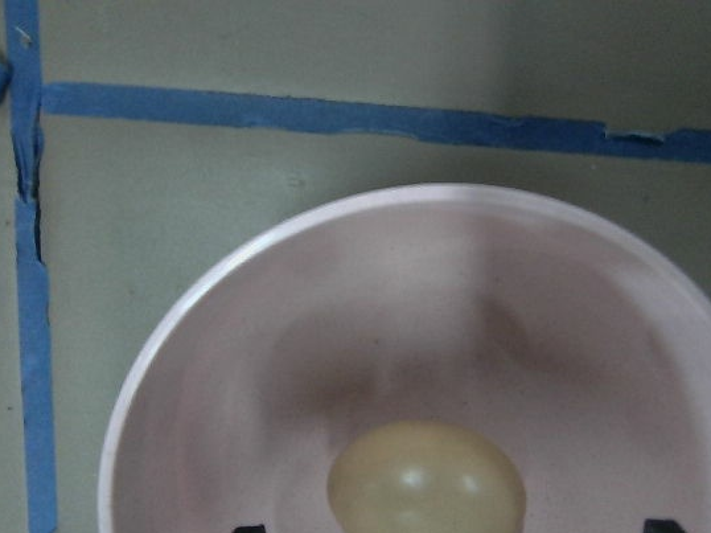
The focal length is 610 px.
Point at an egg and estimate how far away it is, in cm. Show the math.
Pixel: (423, 492)
Edges: (328, 495), (525, 495)
Apparent size = 525 - 328 = 197 px
True size: about 5.6 cm
Depth = focal length * true size / apparent size = 610 * 5.6 / 197 = 17.3 cm
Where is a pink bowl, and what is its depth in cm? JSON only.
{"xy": [500, 311], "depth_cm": 18.5}
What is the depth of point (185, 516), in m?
0.158
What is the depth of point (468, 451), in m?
0.166
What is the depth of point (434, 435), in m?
0.167
